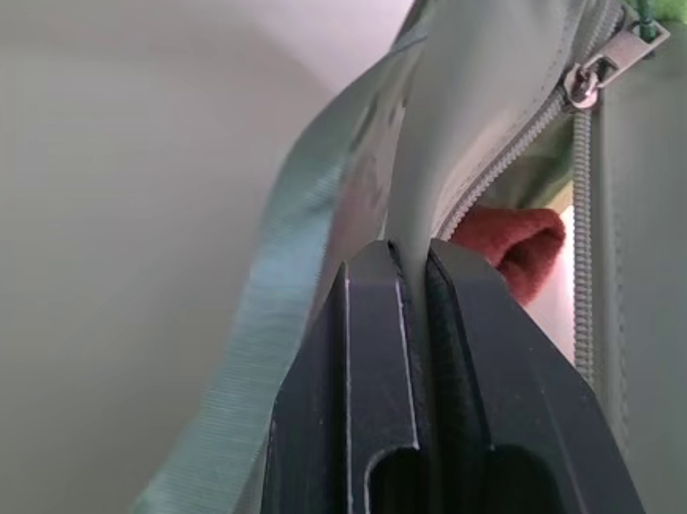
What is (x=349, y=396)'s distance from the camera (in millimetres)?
61

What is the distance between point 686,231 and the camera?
112 millimetres

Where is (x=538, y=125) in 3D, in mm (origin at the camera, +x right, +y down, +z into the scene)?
(39, -26, 123)

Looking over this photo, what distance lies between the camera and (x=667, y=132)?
123 mm

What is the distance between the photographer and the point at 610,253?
11.0cm

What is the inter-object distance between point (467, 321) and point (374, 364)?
0.01 m

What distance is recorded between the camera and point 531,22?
12.3 cm

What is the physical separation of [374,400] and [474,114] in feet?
0.21

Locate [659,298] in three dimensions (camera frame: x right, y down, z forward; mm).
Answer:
(53, 7, 104)

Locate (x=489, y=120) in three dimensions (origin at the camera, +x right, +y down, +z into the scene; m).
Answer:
(0.026, -0.024, 0.110)

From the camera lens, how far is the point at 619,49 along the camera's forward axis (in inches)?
5.12

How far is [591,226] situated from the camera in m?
0.11

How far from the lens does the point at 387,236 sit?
0.09 metres

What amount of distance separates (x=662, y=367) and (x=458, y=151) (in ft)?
0.15

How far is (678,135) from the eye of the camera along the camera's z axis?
4.80 inches

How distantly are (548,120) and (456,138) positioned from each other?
3.3cm

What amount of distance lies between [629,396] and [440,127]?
52 mm
